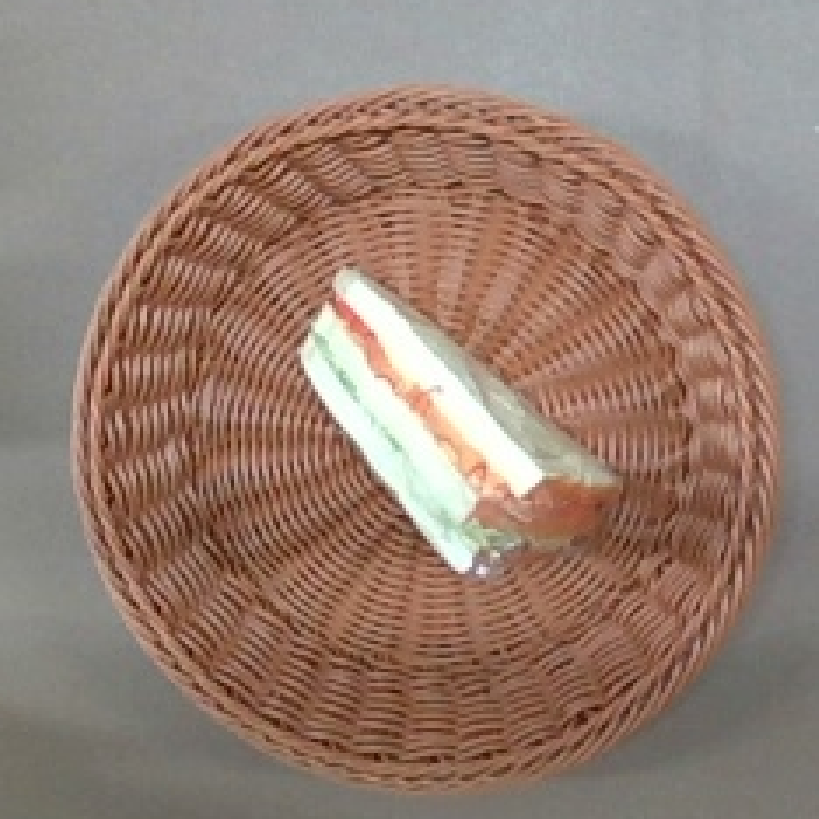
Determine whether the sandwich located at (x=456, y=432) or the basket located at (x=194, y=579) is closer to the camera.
sandwich
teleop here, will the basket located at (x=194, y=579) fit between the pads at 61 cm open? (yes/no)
yes
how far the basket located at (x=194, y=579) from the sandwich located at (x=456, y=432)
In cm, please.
16.8
